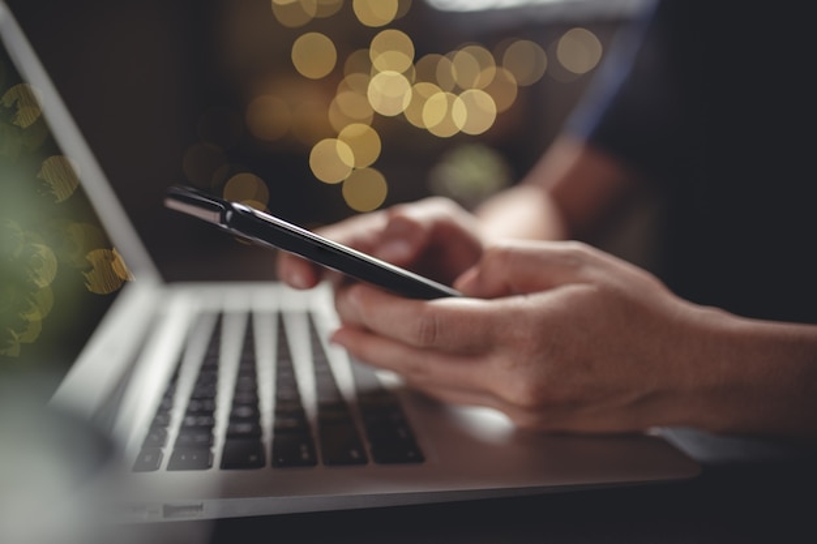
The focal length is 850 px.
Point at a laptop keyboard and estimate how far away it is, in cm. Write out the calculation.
Position in the image: (290, 416)
Opposite edges: (154, 416), (405, 416)
Apparent span = 405 − 154 = 251 px
Real span ≈ 10.6 cm
Depth = focal length × real span / apparent span = 850 × 10.6 / 251 = 35.9 cm
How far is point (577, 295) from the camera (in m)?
0.38
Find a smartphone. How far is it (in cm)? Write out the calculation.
Position in the image: (303, 243)
Opposite edges: (167, 193), (457, 295)
Apparent span = √((457 − 167)² + (295 − 193)²) = 307 px
Real span ≈ 12.3 cm
Depth = focal length × real span / apparent span = 850 × 12.3 / 307 = 34.1 cm
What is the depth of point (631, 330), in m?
0.37
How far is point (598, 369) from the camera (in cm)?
36.9
